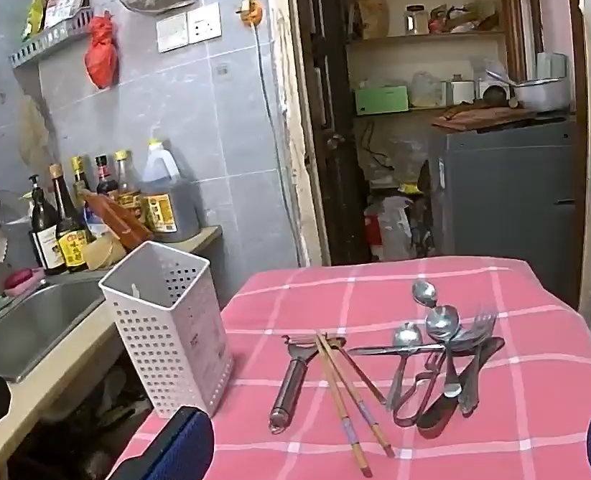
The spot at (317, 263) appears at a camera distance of 1115 mm.
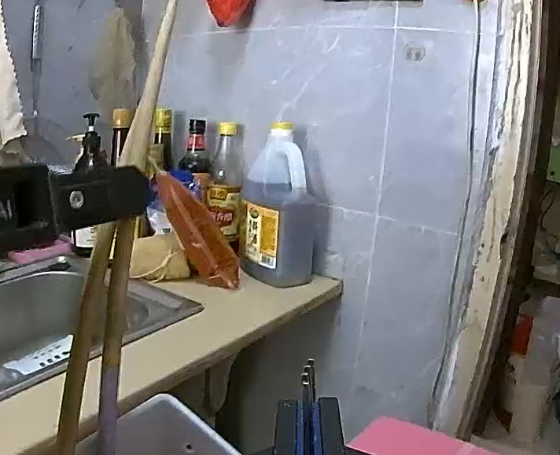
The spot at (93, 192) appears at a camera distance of 146 mm.
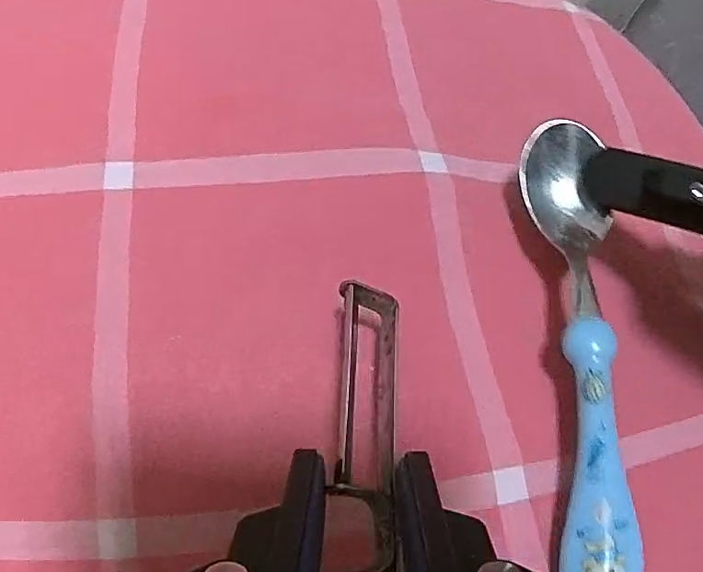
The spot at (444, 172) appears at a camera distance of 187 mm.
